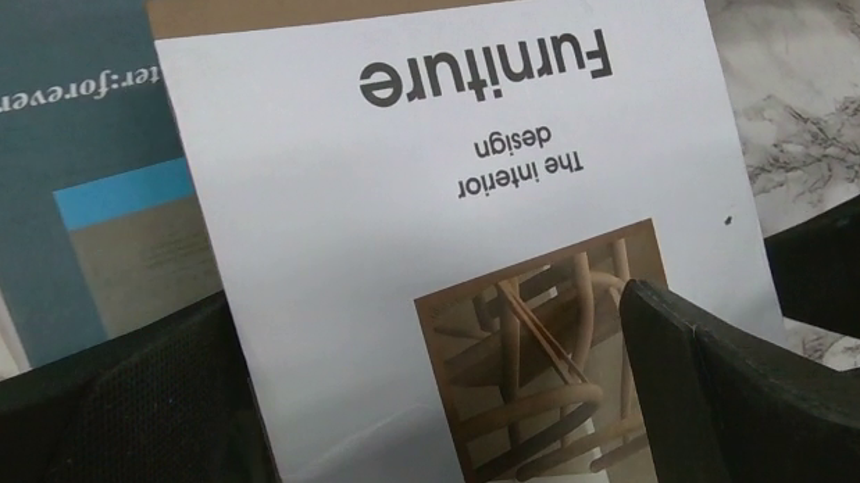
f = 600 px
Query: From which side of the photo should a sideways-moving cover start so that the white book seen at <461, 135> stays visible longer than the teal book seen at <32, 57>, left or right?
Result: Left.
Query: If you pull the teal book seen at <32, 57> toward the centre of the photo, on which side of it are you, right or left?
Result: Right.
